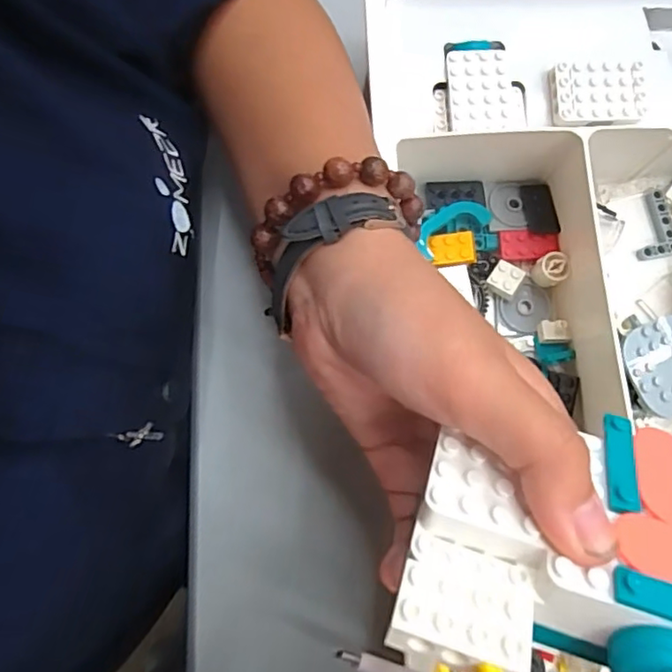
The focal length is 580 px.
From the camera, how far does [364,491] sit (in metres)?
0.33

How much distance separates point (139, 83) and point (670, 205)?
0.28 m

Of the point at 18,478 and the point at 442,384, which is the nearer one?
the point at 442,384

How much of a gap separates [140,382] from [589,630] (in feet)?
0.59

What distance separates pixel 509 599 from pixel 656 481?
0.05 metres

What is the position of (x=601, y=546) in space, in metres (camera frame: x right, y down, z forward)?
(0.063, 0.048, 0.140)

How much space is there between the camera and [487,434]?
15.0cm

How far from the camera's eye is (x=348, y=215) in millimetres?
184

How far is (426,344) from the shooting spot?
0.515 feet

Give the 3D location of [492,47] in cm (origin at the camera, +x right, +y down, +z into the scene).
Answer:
(8.0, -14.8, 27.0)

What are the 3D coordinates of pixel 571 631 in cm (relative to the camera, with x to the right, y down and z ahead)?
(5.9, 7.1, 15.1)

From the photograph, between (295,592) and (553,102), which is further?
(295,592)

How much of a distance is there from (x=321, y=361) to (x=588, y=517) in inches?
3.53

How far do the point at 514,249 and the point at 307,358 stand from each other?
16.4cm

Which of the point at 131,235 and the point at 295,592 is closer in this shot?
the point at 131,235

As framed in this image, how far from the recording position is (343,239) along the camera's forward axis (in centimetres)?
18.6

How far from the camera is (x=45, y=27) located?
0.657 ft

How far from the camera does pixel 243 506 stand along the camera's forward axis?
329 millimetres

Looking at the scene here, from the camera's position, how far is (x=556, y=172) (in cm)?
30.2

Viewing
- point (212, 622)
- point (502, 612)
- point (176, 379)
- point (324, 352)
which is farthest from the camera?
point (212, 622)

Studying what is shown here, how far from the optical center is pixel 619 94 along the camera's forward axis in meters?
0.26

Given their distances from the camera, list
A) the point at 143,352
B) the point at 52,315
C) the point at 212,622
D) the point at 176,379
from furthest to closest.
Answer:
the point at 212,622, the point at 176,379, the point at 143,352, the point at 52,315

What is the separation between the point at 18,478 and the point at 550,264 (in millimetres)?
240
